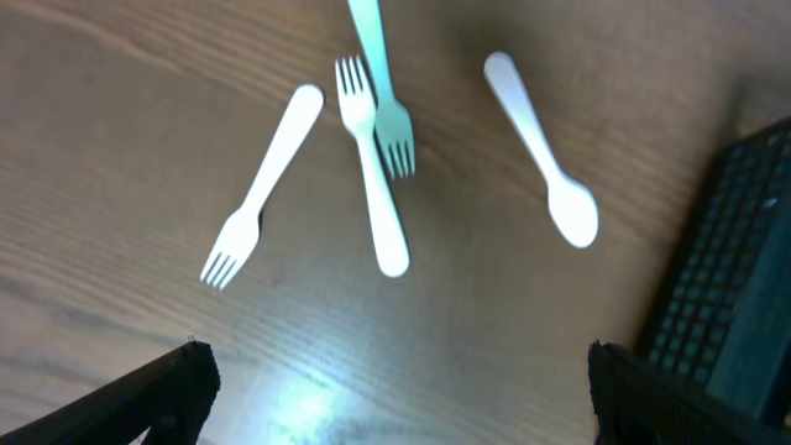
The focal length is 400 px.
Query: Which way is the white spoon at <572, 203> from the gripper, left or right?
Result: Right
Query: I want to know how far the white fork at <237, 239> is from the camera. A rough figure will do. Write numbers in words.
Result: Twelve inches
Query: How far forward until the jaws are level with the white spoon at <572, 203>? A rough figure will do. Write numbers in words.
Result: Eight inches
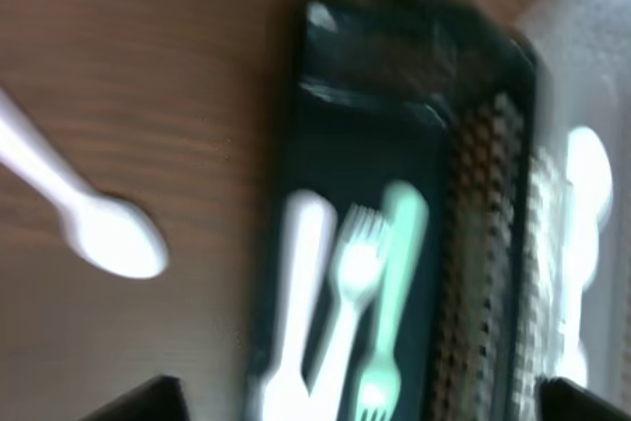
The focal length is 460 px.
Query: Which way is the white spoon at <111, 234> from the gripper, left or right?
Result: Left
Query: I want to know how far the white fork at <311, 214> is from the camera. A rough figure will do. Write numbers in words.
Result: Eleven inches
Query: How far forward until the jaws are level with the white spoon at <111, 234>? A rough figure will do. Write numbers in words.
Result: Six inches
